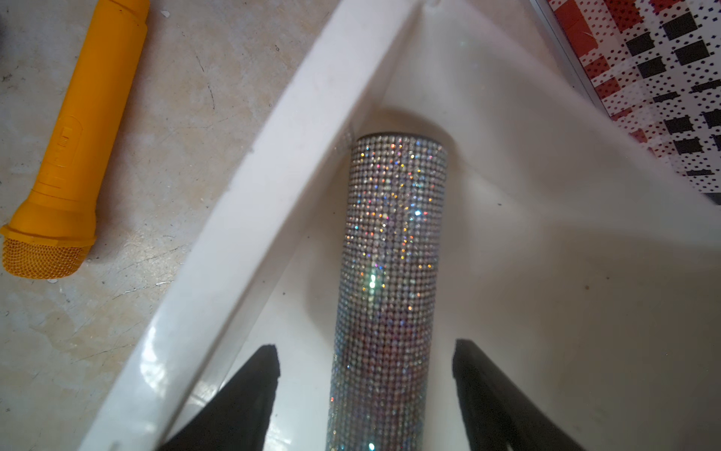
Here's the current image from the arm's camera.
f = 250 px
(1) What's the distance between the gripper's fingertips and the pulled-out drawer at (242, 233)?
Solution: About 66 mm
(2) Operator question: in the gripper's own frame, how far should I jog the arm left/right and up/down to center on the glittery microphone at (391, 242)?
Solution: 10 mm right, 39 mm up
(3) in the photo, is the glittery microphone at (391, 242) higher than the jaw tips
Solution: Yes
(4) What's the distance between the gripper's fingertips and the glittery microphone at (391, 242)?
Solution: About 45 mm
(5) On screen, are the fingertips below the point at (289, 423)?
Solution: No
